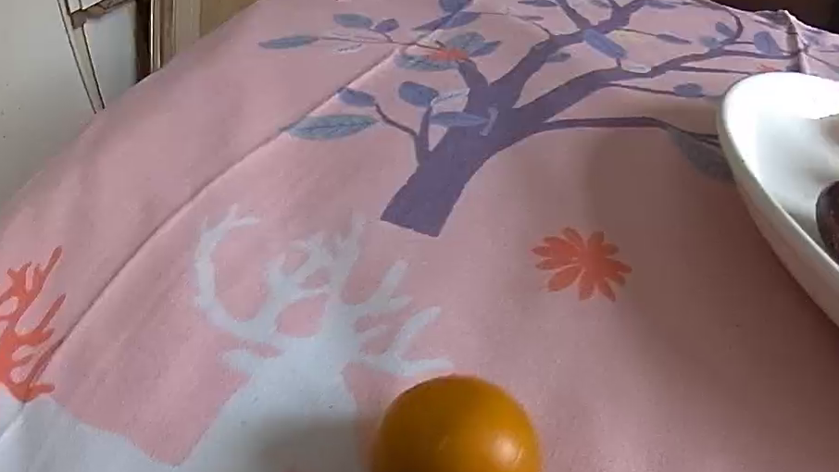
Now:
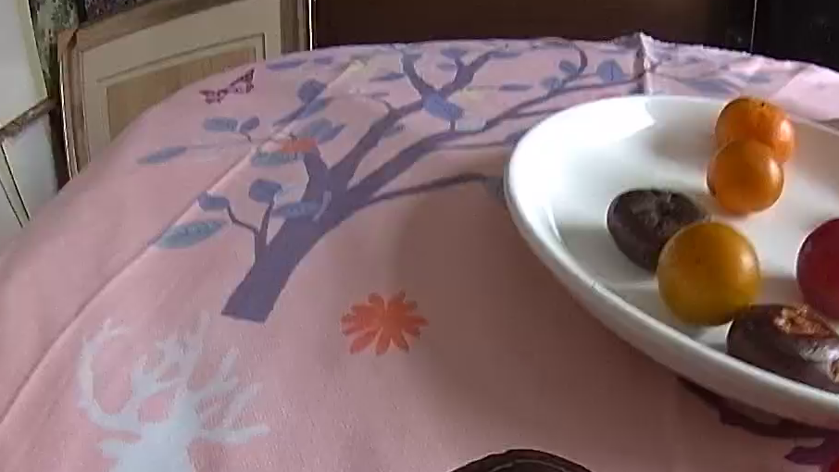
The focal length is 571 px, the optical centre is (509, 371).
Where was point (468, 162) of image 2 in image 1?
[646, 105]
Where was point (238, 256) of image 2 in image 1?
[396, 159]
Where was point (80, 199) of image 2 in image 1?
[188, 76]
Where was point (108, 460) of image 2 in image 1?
[236, 376]
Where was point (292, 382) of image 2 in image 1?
[478, 313]
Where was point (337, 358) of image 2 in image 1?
[532, 294]
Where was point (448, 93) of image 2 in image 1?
[606, 31]
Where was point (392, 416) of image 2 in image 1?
[602, 371]
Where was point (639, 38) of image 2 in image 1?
[785, 15]
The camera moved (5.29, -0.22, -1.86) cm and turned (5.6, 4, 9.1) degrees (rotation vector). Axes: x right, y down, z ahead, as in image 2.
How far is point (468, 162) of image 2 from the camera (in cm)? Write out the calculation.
Match in image 1: (646, 105)
Lens distortion: too large to triangulate
Estimated depth ≈ 30.1 cm
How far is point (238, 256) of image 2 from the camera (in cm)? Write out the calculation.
Match in image 1: (396, 159)
Lens distortion: too large to triangulate
Estimated depth ≈ 24.3 cm
